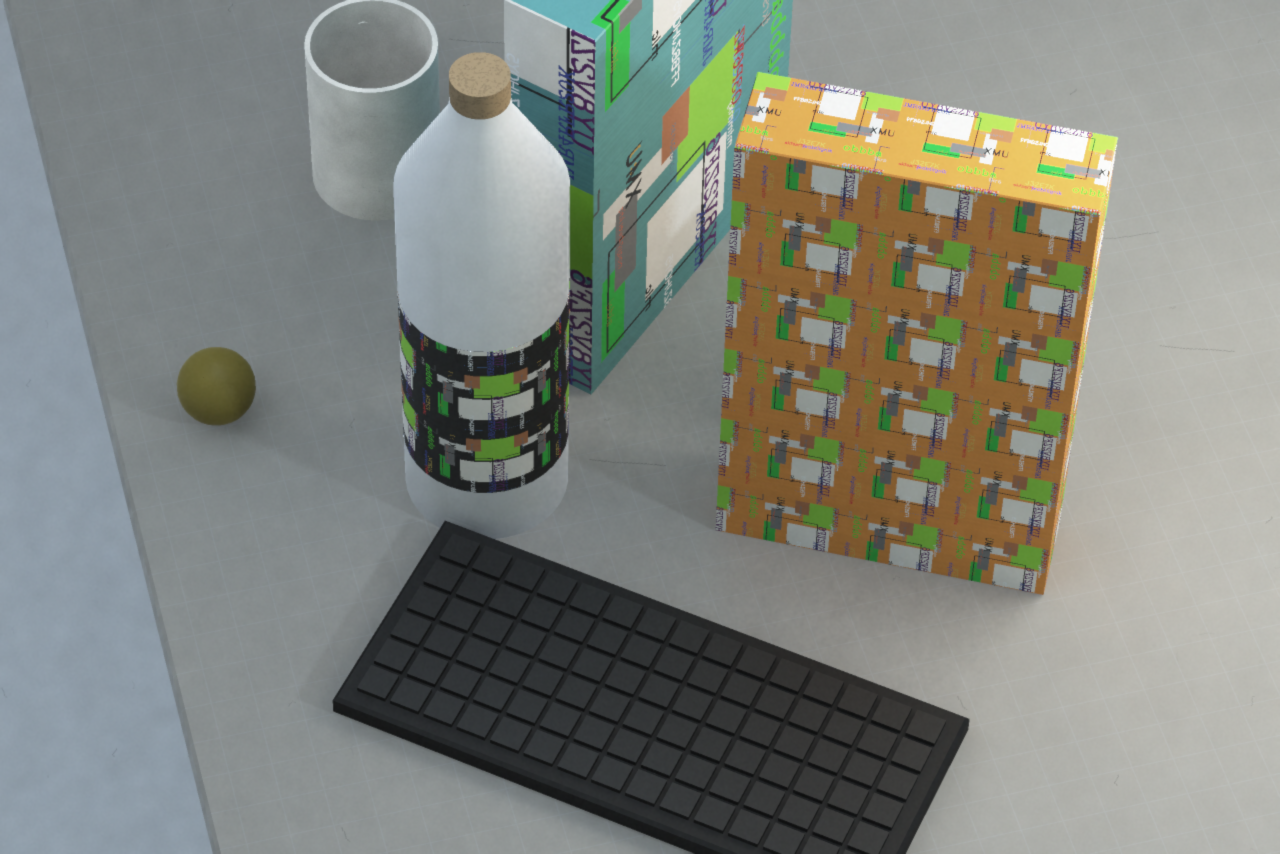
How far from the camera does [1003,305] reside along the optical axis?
6.907ft

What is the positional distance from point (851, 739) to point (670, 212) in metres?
0.33

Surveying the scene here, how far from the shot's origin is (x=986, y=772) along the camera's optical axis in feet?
7.22

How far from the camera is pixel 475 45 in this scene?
252.3 cm

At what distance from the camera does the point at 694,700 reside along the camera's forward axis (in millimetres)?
2206

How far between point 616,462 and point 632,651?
0.461 ft

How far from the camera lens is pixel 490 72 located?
2079mm

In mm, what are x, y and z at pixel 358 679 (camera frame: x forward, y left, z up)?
(2214, 145, -130)

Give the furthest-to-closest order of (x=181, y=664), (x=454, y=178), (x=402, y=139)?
(x=402, y=139) > (x=181, y=664) > (x=454, y=178)

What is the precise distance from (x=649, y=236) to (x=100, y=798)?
3.486ft

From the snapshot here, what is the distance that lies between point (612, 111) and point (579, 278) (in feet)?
0.39

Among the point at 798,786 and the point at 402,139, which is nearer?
the point at 798,786

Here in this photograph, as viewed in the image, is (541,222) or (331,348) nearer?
(541,222)

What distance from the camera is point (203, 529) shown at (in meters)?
2.29

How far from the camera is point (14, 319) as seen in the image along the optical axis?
3526 millimetres

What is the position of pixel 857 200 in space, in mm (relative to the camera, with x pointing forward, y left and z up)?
(2072, -105, 109)

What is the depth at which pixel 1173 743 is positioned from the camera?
87.19 inches
